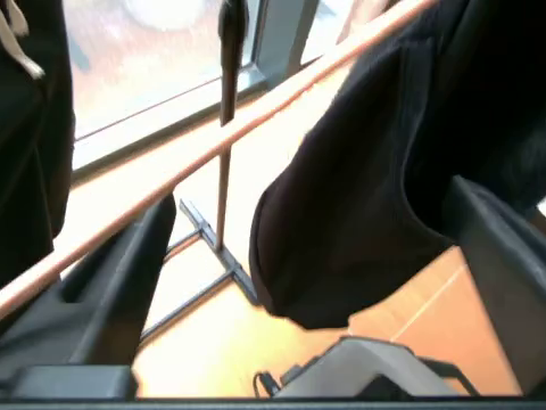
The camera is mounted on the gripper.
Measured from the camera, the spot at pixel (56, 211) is 457 millimeters away.
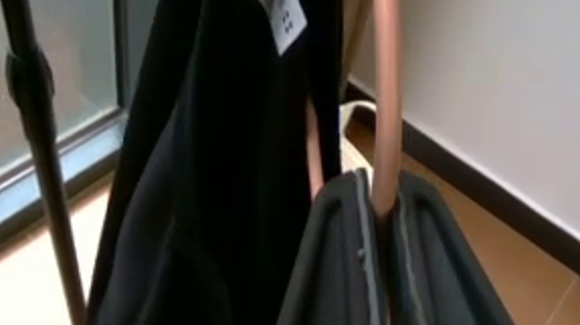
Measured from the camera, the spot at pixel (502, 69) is 1482 millimeters away.
